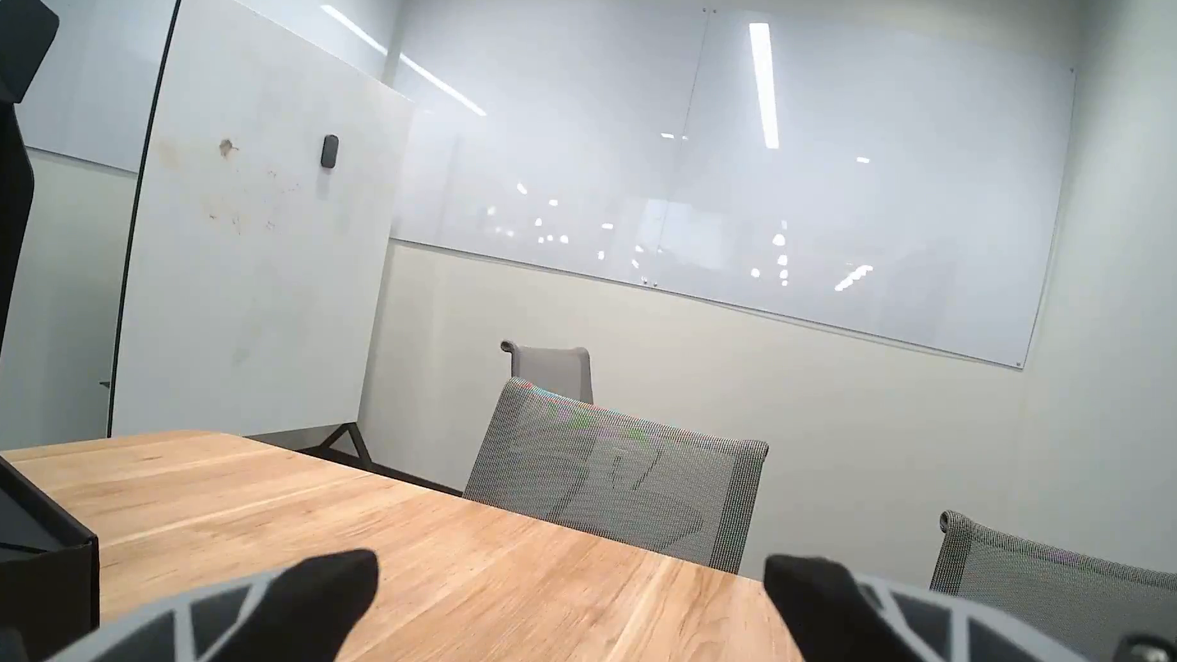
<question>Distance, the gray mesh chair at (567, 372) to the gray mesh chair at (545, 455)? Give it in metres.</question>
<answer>0.989 metres</answer>
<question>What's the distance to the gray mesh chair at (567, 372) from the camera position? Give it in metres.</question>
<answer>1.991 metres</answer>
